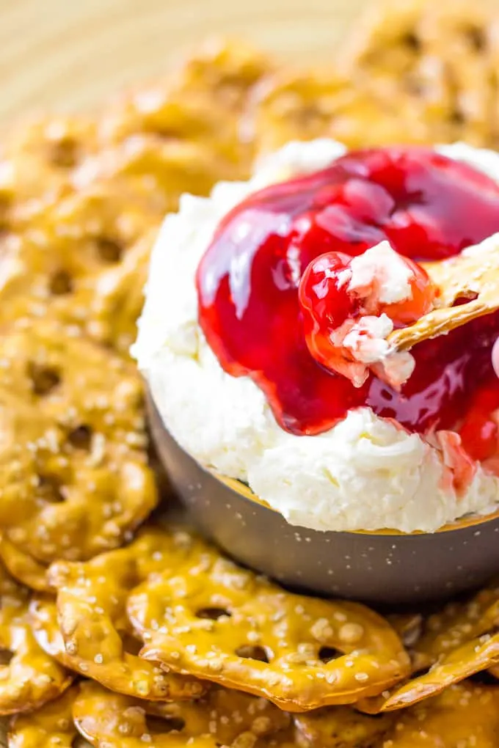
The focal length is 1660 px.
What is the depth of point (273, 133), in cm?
36.6
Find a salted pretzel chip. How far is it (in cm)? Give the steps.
Position in the image: (265, 636)
Edges: (128, 602), (406, 672)
Apparent size = sqrt((406 - 128)^2 + (672 - 602)^2) = 287 px
Actual size: about 5.0 cm
Distance = focal length * actual size / apparent size = 1660 * 5.0 / 287 = 28.9 cm
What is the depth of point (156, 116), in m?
0.367
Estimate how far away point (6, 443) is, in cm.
30.9
